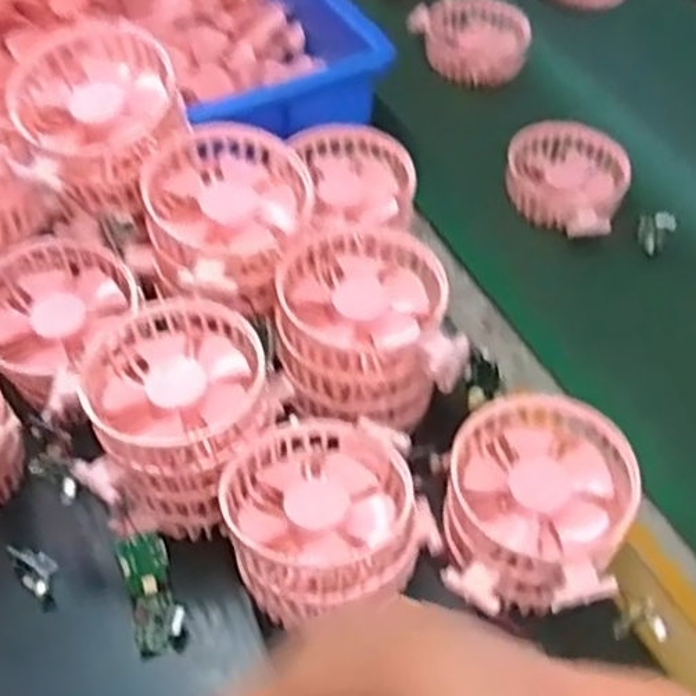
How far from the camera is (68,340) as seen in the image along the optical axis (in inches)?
19.48

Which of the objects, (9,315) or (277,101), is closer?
(9,315)

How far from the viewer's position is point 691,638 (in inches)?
16.81

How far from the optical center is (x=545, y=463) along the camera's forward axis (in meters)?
0.44

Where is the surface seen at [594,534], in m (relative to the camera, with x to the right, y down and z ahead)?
(0.125, 0.096, 0.426)

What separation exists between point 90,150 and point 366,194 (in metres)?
0.18

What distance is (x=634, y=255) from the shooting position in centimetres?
85.3

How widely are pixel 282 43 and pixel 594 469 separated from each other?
480 mm

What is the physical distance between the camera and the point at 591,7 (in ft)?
3.04

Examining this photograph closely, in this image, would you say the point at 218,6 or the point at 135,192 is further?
the point at 218,6

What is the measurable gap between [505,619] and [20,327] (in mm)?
319

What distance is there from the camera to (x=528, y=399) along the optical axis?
1.482ft

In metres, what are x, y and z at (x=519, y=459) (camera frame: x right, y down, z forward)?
(0.089, 0.059, 0.443)

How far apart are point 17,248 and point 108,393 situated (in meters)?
0.13

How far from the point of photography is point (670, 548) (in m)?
0.46

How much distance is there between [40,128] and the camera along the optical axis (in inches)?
20.67

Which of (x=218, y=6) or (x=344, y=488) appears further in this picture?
(x=218, y=6)

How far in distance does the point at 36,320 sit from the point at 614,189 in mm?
419

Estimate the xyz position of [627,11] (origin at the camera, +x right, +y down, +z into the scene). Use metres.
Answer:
(0.292, -0.345, 0.946)

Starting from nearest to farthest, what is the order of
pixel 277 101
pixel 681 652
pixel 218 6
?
pixel 681 652
pixel 277 101
pixel 218 6

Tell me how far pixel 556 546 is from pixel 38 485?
0.30 meters

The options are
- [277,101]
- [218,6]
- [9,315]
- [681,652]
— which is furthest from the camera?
[218,6]

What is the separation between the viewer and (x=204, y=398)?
43.1 cm
